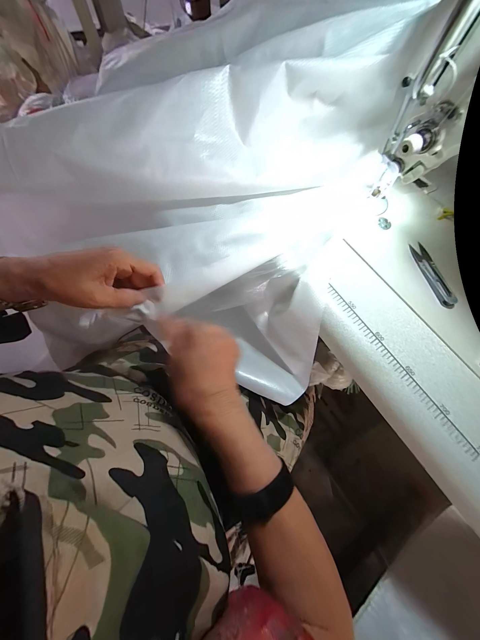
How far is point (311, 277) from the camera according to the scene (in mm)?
301

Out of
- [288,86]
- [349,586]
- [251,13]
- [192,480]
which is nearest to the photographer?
[192,480]

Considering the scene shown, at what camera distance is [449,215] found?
13.51 inches

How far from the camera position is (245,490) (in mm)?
204

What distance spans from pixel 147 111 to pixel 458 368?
462 mm

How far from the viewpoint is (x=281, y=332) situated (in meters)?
0.36

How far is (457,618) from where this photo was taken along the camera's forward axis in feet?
1.07

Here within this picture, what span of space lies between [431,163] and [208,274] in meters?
0.28

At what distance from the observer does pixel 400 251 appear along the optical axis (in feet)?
1.07

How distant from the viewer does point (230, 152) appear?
0.29 meters

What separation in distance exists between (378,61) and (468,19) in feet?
0.24

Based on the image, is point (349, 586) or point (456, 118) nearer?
point (456, 118)

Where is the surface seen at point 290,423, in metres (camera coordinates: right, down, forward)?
(0.091, 0.186, 0.411)

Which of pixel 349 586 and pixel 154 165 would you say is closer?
pixel 154 165

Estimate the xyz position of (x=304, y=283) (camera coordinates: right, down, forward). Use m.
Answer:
(0.084, -0.048, 0.298)

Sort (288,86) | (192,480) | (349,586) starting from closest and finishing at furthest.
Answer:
(192,480), (288,86), (349,586)

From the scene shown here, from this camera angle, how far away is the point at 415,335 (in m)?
0.28

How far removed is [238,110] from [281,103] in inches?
2.05

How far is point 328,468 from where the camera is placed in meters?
0.79

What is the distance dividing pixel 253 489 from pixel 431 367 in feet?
0.79

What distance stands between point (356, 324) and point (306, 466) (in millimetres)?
667

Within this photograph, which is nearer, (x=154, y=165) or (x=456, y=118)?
(x=456, y=118)

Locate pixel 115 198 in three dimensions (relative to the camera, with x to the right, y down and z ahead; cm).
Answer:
(-17.6, -17.1, 32.2)
